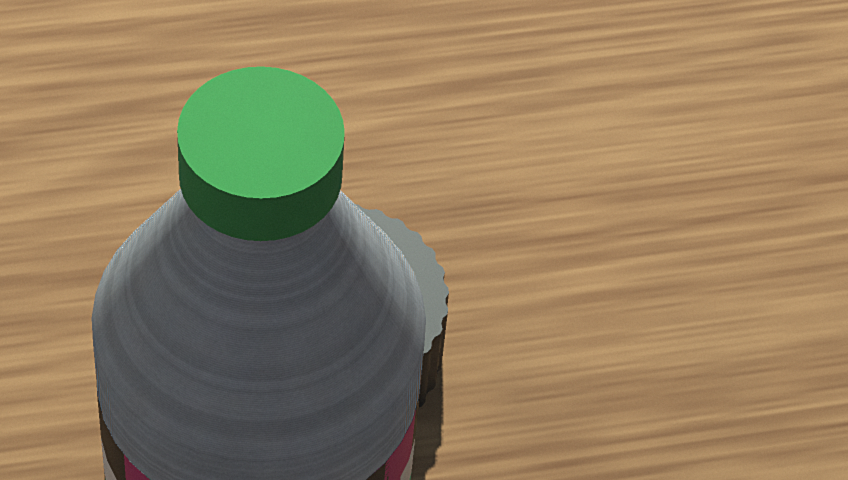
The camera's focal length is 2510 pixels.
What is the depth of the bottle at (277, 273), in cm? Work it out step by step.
Real span ~ 6.2 cm
Endpoints: (103, 273), (413, 273)
Span in the image = 413 - 103 = 310 px
Distance = focal length * real span / span in the image = 2510 * 6.2 / 310 = 50.2 cm
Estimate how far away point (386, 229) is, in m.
0.654
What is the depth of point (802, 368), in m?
0.667
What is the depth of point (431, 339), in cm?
63.5
